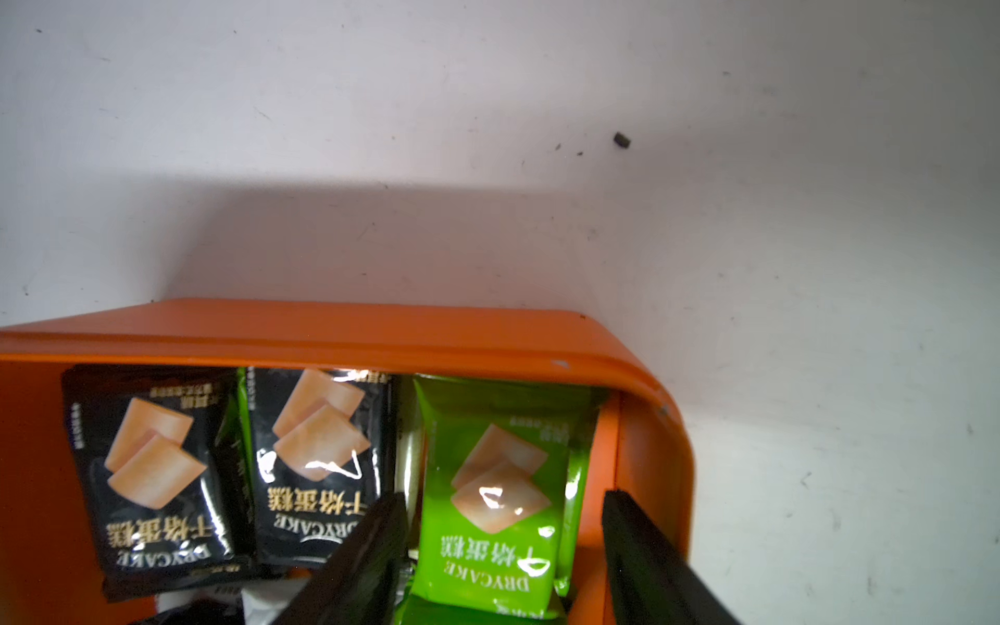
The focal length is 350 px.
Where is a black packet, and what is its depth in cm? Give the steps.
Position in the image: (307, 513)
Edges: (251, 467), (394, 467)
Size in pixels = 394 − 251 = 143 px
Actual size ≈ 4.2 cm
Depth = focal length × actual size / size in pixels = 350 × 4.2 / 143 = 10.3 cm
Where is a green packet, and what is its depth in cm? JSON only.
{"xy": [501, 428], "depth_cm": 10.1}
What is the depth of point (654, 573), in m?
0.067
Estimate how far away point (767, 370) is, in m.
0.125
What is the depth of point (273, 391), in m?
0.102
